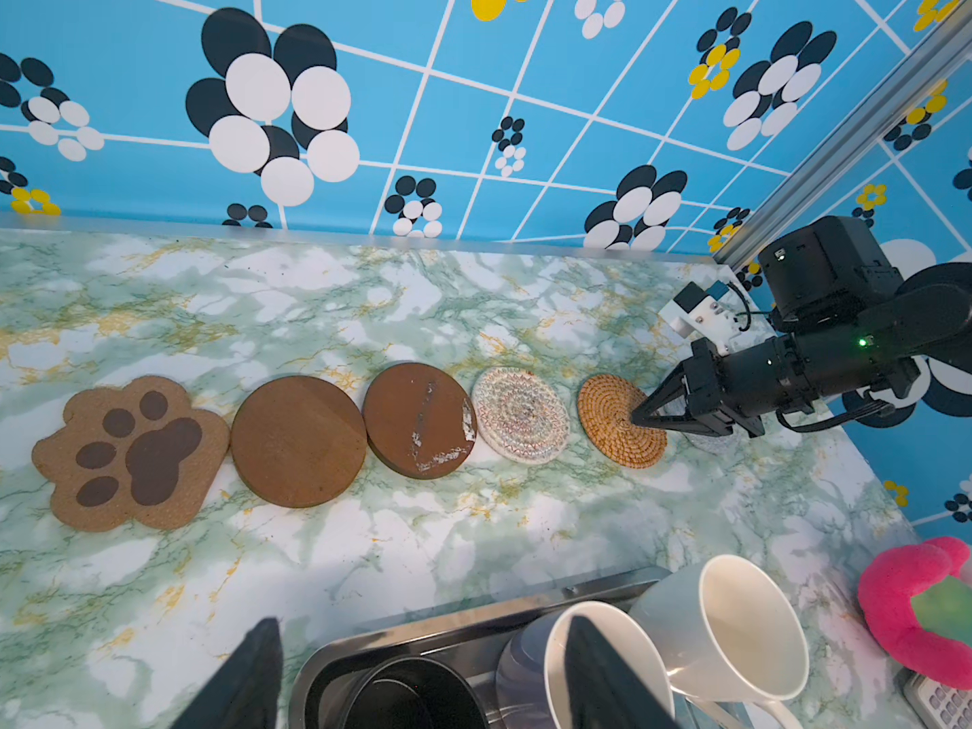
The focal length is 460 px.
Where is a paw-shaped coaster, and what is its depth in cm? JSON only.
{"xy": [132, 460], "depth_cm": 33.8}
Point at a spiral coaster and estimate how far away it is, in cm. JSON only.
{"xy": [631, 446], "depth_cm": 48.2}
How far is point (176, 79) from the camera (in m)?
0.40
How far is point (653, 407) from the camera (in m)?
0.48
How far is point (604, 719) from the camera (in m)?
0.07
